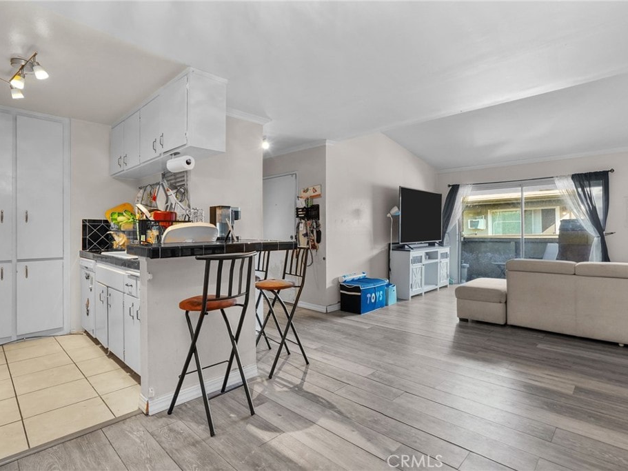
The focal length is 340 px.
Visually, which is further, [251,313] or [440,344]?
[440,344]

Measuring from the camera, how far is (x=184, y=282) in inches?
90.1

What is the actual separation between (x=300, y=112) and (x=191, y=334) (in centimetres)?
252

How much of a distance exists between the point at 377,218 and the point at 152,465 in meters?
4.59

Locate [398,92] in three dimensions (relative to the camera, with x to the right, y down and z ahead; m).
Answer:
(0.78, -1.31, 3.07)

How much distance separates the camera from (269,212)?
553 centimetres

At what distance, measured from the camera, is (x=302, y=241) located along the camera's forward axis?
4936 mm

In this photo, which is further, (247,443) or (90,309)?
(90,309)

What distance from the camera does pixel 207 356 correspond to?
2401 millimetres

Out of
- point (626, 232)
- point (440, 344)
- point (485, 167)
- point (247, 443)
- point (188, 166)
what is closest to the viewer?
point (247, 443)

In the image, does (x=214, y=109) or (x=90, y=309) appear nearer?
(x=214, y=109)

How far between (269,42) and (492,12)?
139cm

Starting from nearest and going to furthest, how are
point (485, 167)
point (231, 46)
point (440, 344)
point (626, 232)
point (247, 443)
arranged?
point (247, 443)
point (231, 46)
point (440, 344)
point (626, 232)
point (485, 167)

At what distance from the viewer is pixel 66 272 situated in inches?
148

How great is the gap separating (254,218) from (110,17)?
80.7 inches

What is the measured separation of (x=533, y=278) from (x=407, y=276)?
2000mm

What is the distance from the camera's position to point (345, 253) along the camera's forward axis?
5006mm

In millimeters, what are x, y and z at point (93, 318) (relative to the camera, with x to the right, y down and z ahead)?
(-2180, 827, 3361)

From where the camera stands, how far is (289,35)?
86.2 inches

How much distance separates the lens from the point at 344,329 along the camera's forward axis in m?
3.95

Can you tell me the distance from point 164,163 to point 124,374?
1868 millimetres

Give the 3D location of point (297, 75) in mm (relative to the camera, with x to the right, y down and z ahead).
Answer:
(-134, -1309, 2759)

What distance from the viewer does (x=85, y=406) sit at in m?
2.25
